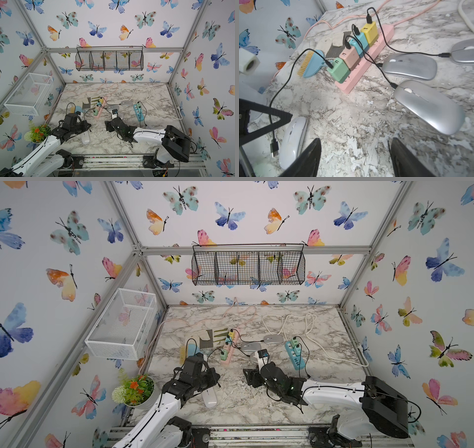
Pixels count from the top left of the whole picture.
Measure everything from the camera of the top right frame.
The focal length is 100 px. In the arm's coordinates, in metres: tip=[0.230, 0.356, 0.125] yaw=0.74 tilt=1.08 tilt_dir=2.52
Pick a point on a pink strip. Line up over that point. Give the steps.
Pink strip: at (357, 79)
Where the gripper would land: (375, 150)
Error right in the image ≈ -0.028 m
Error up in the image ≈ 0.154 m
Image right, in the arm's axes = (cos(yaw), sin(yaw)) = (cos(0.74), sin(0.74)) = (0.738, 0.674)
Image up, in the arm's axes = (-sin(yaw), cos(yaw)) = (-0.674, 0.738)
Move = error right · image right + error up · image up = -0.028 · (0.738, 0.674) + 0.154 · (-0.674, 0.738) = (-0.124, 0.095) m
Target = tip + move = (0.230, 0.356) + (-0.124, 0.095) = (0.106, 0.451) m
Distance to move = √((-0.124)² + 0.095²) = 0.156 m
Lined up to begin with (within 0.02 m)? 0.156 ≥ 0.02, so no
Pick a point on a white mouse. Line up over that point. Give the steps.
White mouse: at (292, 142)
Where the gripper would land: (375, 150)
Error right in the image ≈ -0.190 m
Error up in the image ≈ 0.015 m
Image right, in the arm's axes = (cos(yaw), sin(yaw)) = (cos(0.74), sin(0.74)) = (0.738, 0.674)
Image up, in the arm's axes = (-sin(yaw), cos(yaw)) = (-0.674, 0.738)
Move = error right · image right + error up · image up = -0.190 · (0.738, 0.674) + 0.015 · (-0.674, 0.738) = (-0.150, -0.117) m
Target = tip + move = (0.230, 0.356) + (-0.150, -0.117) = (0.080, 0.239) m
Distance to move = √((-0.150)² + (-0.117)²) = 0.190 m
Lined up to begin with (within 0.02 m)? 0.190 ≥ 0.02, so no
